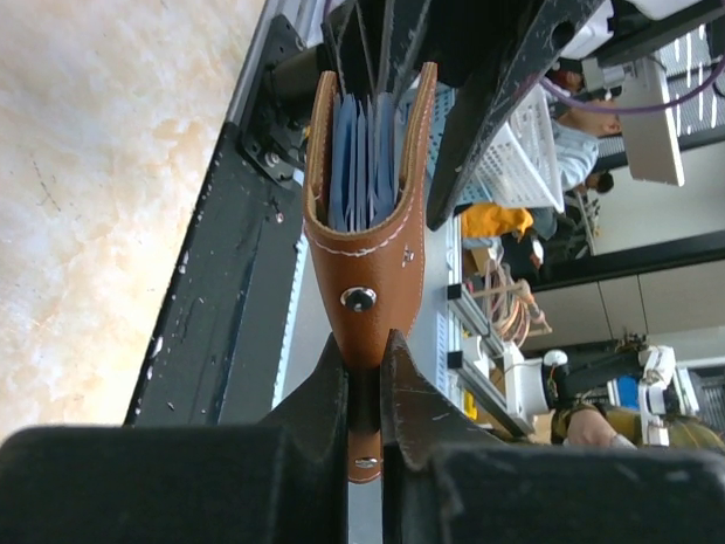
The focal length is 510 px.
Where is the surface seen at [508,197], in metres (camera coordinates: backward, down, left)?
(-0.905, -0.134, -0.261)

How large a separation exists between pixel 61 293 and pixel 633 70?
991mm

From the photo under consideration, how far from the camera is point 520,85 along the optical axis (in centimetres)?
18.1

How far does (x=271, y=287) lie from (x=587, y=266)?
165.49 inches

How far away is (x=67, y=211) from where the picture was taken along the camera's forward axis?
0.945ft

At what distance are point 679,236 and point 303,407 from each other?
15.977 feet

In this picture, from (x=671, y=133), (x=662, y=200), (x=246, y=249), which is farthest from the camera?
(x=662, y=200)

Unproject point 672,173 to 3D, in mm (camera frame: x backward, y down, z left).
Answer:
(-908, -179, -567)

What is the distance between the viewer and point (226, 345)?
1.238ft

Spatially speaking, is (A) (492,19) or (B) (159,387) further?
(B) (159,387)

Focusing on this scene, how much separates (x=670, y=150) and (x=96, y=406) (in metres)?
0.97

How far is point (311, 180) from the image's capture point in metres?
0.10

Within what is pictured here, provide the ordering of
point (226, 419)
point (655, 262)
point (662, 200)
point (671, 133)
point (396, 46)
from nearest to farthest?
point (396, 46) < point (226, 419) < point (671, 133) < point (655, 262) < point (662, 200)

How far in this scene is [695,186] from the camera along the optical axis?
4.32m

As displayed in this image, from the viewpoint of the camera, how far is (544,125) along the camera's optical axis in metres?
1.01

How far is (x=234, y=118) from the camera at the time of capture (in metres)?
0.44

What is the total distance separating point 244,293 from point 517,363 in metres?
0.76

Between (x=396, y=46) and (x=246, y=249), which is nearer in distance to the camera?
(x=396, y=46)

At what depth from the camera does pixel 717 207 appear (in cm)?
414.0

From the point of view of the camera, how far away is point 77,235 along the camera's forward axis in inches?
11.45

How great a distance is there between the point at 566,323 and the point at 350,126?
454.9 cm

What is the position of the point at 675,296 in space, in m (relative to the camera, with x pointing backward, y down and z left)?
(-3.877, 0.192, -2.439)

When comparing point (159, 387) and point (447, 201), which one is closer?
point (447, 201)
